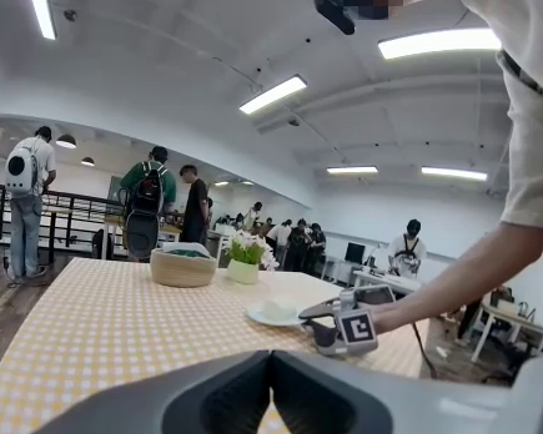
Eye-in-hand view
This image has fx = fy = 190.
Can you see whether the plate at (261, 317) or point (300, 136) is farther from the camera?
point (300, 136)
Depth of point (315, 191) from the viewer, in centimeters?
588.7 cm
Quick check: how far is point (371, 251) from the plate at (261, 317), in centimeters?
480.7 cm
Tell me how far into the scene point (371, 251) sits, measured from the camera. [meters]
4.420 m
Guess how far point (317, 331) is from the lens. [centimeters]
31.7 cm
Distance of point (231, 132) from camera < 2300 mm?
no
